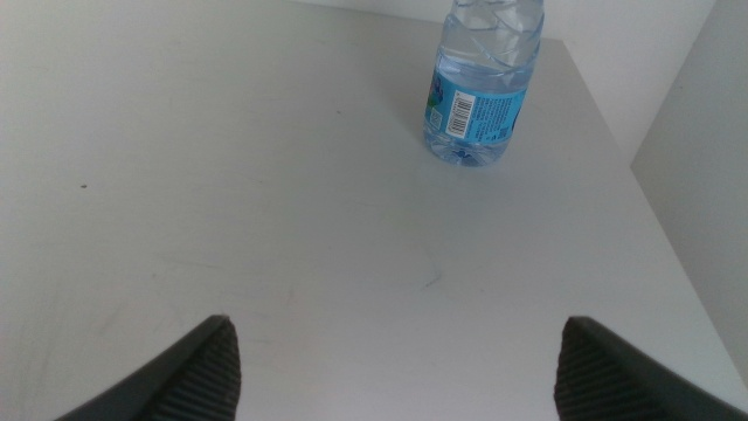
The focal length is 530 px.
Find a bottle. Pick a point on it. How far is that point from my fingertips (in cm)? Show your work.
Where the fingertips would meet: at (403, 350), depth ≈ 11.9 cm
Bottle: at (489, 46), depth ≈ 33.5 cm
Ahead = object depth - fingertip depth = 33.5 - 11.9 = 21.6 cm
Right of the fingertips ≈ 6.6 cm
Down from the fingertips ≈ -13.4 cm
Straight-line distance = sqrt(ahead^2 + right^2 + down^2) = sqrt(21.6^2 + 6.6^2 + (-13.4)^2) = 26.3 cm
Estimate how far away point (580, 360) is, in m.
0.106
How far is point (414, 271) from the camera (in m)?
0.309
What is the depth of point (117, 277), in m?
0.278
